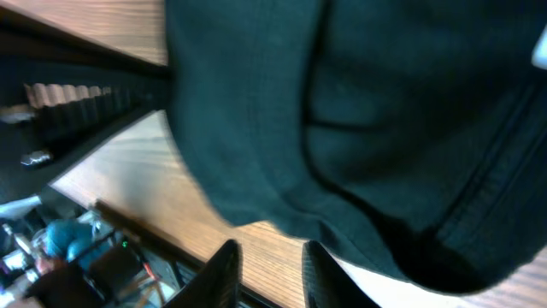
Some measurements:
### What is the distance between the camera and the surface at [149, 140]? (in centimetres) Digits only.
30.8

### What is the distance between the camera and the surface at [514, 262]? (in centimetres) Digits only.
8.9

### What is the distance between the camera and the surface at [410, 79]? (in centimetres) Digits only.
9.7

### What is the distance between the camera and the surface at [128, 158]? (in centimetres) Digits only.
36.1

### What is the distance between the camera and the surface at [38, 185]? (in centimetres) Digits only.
11.1

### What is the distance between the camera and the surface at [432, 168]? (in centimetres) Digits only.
10.1

